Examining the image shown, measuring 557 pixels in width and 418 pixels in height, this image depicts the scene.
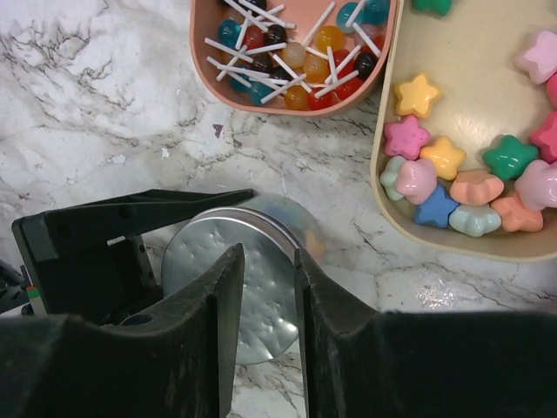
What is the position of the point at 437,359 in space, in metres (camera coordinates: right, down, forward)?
(0.014, 0.014, 0.031)

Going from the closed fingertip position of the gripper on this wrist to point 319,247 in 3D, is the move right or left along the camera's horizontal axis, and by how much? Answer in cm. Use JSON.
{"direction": "right", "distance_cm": 3.0}

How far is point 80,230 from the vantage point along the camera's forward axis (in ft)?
0.53

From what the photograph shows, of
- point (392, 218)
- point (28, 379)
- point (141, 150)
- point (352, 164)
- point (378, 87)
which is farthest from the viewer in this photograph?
point (141, 150)

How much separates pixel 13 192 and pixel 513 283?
1.288ft

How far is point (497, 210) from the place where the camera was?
17.4 cm

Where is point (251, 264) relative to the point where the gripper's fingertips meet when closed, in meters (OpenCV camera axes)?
(-0.009, 0.007, 0.021)

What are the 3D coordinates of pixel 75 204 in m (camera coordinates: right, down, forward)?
(-0.172, -0.006, 0.282)

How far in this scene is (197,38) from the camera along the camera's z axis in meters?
0.18

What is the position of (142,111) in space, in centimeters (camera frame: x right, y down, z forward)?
(-10.0, -7.2, 24.5)

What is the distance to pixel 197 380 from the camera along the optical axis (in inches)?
2.71

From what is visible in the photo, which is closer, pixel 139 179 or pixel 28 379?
pixel 28 379

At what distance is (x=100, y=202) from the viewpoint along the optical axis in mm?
203

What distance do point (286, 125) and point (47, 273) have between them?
152 mm

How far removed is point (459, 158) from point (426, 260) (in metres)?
0.07

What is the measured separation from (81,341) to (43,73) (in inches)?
12.12

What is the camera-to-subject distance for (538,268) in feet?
0.62

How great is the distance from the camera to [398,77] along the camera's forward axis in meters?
0.18

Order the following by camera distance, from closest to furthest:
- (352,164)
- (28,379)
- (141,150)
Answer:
1. (28,379)
2. (352,164)
3. (141,150)

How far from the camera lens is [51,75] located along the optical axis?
0.26 metres

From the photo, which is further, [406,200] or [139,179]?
[139,179]

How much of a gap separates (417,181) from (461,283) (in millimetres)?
79

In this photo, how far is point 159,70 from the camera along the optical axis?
0.770 feet

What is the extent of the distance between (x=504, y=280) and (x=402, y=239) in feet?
0.20

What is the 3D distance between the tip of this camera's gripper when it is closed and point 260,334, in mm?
54

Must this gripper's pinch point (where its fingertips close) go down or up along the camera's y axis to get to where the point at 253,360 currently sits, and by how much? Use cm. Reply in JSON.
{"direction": "down", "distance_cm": 6.1}

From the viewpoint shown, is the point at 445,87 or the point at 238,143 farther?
the point at 238,143
